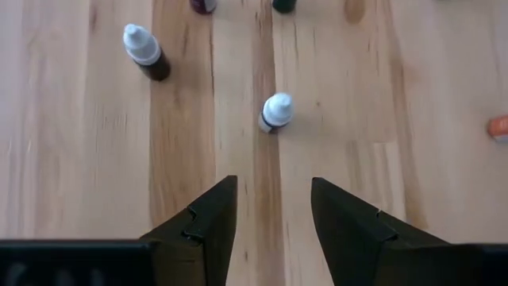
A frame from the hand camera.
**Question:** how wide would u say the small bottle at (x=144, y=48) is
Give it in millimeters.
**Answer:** 18 mm.

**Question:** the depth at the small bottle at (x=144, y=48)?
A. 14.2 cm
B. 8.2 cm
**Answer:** A. 14.2 cm

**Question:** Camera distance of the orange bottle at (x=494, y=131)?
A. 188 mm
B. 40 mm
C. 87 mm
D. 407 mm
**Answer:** A. 188 mm

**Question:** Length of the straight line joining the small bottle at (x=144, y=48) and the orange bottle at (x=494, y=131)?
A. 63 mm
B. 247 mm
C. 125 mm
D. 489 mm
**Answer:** B. 247 mm

